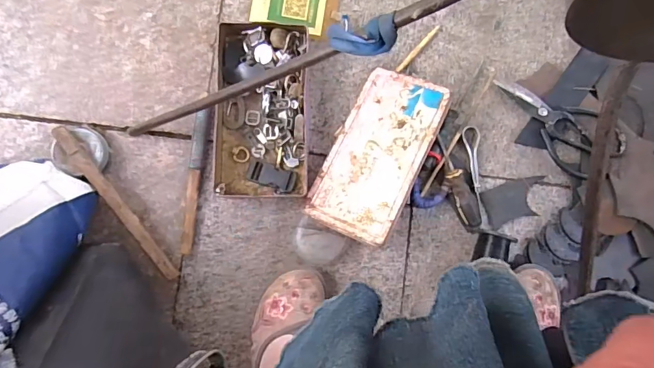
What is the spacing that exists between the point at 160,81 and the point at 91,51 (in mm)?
94

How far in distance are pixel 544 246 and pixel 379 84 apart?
31.4 cm

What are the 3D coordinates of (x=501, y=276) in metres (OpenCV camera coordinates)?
(0.136, 0.072, 0.331)

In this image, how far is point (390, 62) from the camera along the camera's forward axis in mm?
592

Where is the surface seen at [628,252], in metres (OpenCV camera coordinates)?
(0.410, 0.094, 0.565)

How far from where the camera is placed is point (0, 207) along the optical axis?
466mm

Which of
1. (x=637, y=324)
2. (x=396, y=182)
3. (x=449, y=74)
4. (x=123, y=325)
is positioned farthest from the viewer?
(x=449, y=74)

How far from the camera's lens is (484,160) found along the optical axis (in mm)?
592

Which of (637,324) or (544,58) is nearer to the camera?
(637,324)

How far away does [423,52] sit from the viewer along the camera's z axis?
1.961 feet

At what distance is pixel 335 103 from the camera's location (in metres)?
0.589

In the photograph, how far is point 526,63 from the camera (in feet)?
1.957

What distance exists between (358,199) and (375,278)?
11.8 centimetres

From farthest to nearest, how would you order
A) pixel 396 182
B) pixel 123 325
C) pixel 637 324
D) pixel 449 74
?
pixel 449 74, pixel 396 182, pixel 123 325, pixel 637 324

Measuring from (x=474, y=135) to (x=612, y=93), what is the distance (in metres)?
0.282

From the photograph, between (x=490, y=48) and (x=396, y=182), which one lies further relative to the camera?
(x=490, y=48)

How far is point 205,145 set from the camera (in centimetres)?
56.7

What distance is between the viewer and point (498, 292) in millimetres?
310

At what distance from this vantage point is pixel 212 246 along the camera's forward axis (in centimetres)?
57.4

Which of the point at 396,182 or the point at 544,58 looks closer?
the point at 396,182

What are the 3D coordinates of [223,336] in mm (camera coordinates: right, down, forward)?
(-130, 193, 566)

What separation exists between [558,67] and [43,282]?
671mm

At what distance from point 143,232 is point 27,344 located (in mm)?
172
